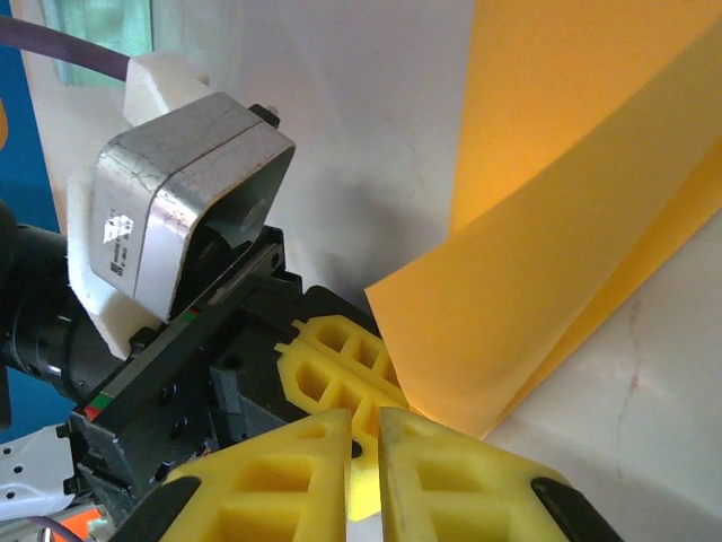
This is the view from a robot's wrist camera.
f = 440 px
| camera-to-point at <405, 53> distance | 138 millimeters |
| camera range to the point at <212, 405> | 139 millimeters |
| the point at <385, 22> distance to camera | 143 millimeters |
| depth reading for the point at <95, 356> | 147 millimeters |
| distance camera to the point at <47, 94> | 574 millimeters |
| closer to camera (the point at <596, 377> vs the point at <661, 24>) | the point at <661, 24> |
